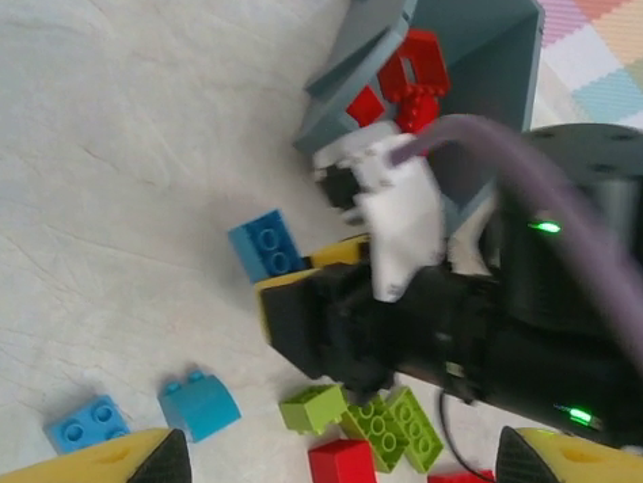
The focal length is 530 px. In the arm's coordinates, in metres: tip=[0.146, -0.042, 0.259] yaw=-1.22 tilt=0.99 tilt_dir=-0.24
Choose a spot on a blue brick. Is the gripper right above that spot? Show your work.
Blue brick: at (98, 422)
Where the gripper would land: (34, 437)
Offset right in the image ≈ 0.024 m
Offset up in the image ≈ 0.007 m
Image right, in the arm's axes = (cos(yaw), sin(yaw)) = (cos(-1.22), sin(-1.22)) = (0.344, -0.939)
Image up, in the arm's axes = (-sin(yaw), cos(yaw)) = (0.939, 0.344)
Move = offset right · image right + offset up · image up = 0.024 · (0.344, -0.939) + 0.007 · (0.939, 0.344) = (0.015, -0.020) m
New position = tip + move = (0.146, -0.042) + (0.015, -0.020) = (0.161, -0.062) m
Distance to move = √(0.015² + (-0.020)²) = 0.025 m
Lined up (within 0.02 m)? 0.025 ≥ 0.02, so no
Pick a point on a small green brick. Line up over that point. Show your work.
Small green brick: at (318, 406)
Where the gripper would land: (34, 437)
Offset right in the image ≈ 0.157 m
Offset up in the image ≈ 0.017 m
Image right, in the arm's axes = (cos(yaw), sin(yaw)) = (cos(-1.22), sin(-1.22)) = (0.344, -0.939)
Image up, in the arm's axes = (-sin(yaw), cos(yaw)) = (0.939, 0.344)
Move = offset right · image right + offset up · image up = 0.157 · (0.344, -0.939) + 0.017 · (0.939, 0.344) = (0.070, -0.142) m
New position = tip + move = (0.146, -0.042) + (0.070, -0.142) = (0.216, -0.184) m
Distance to move = √(0.070² + (-0.142)²) = 0.158 m
Lined up before moving (within 0.02 m)? 0.158 ≥ 0.02, so no
